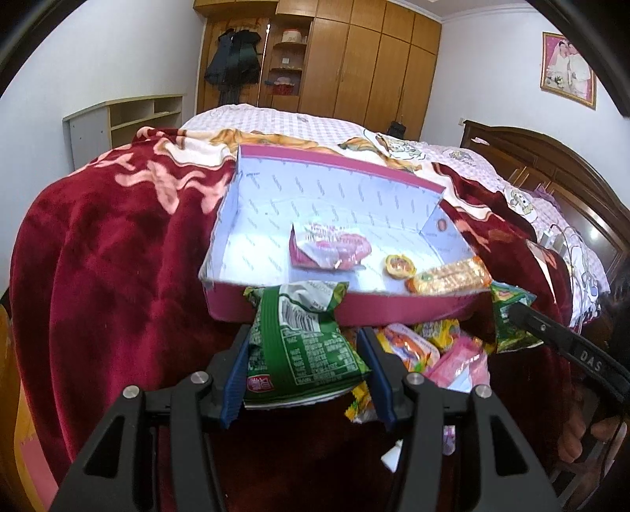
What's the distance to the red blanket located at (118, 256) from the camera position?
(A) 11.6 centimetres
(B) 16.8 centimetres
(B)
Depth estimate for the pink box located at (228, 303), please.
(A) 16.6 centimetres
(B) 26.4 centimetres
(A)
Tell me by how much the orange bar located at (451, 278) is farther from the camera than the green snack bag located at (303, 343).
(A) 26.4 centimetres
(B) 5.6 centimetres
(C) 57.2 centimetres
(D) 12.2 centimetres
(D)
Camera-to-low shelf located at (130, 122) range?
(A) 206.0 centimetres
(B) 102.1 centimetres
(B)
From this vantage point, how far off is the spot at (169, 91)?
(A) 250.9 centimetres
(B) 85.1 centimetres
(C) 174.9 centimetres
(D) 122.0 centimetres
(C)
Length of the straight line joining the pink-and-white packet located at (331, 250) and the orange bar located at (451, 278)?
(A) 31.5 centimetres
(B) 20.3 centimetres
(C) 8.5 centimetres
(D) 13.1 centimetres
(D)
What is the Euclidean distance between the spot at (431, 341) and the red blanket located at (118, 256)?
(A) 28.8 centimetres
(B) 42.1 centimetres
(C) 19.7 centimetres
(A)
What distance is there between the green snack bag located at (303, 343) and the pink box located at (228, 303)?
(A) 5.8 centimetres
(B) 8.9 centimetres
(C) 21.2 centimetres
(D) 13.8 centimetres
(B)
